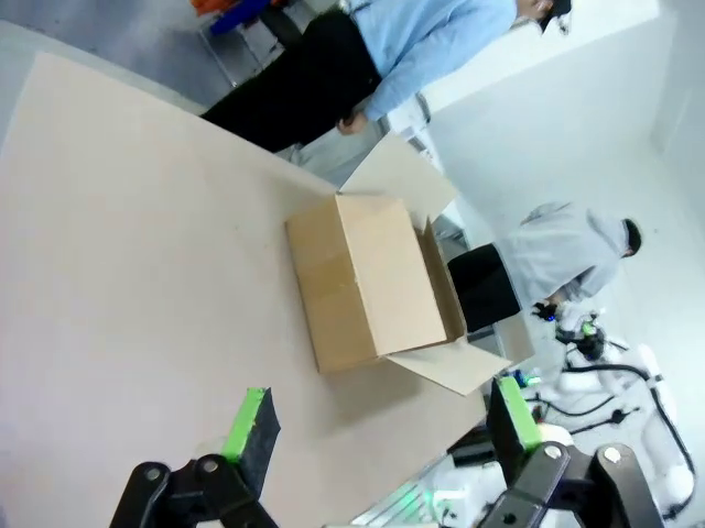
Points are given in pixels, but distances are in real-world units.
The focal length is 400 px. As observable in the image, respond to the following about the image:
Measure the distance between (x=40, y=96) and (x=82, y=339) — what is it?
11.93 inches

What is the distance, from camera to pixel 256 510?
0.080 metres

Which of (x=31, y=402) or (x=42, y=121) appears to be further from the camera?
(x=42, y=121)

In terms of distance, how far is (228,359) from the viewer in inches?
20.55

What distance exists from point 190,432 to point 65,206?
11.48 inches

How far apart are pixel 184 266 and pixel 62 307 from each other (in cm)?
20.6

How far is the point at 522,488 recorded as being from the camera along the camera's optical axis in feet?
0.260

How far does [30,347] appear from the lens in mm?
276

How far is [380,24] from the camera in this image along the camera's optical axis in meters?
0.910

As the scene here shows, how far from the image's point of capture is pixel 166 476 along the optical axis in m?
0.086

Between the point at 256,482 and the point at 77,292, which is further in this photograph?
the point at 77,292

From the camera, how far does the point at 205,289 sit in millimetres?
537

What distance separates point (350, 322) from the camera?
621 millimetres

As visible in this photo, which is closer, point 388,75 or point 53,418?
point 53,418

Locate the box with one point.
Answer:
(364, 281)

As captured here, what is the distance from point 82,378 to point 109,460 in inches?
3.22

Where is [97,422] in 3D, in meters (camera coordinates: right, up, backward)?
(-0.233, -0.143, -0.310)

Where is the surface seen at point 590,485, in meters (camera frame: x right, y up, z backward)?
(0.064, -0.055, -0.079)
